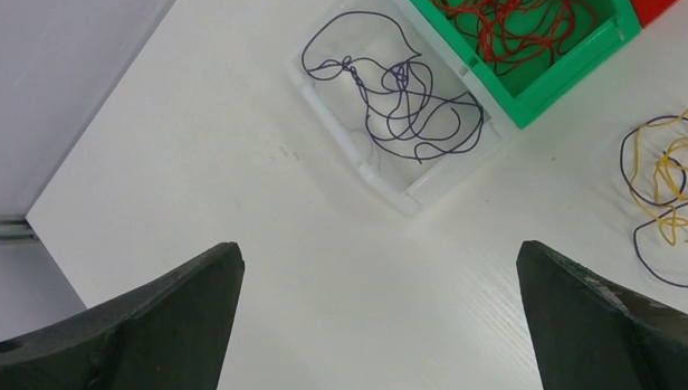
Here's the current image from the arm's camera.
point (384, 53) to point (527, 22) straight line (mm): 136
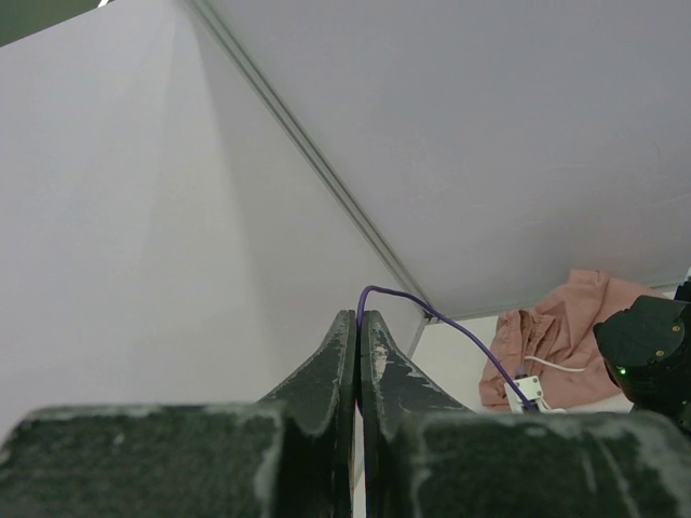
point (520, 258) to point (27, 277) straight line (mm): 887
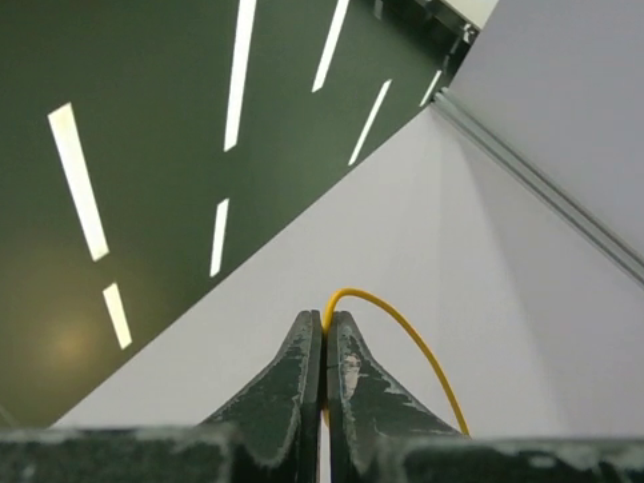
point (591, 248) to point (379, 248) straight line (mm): 375
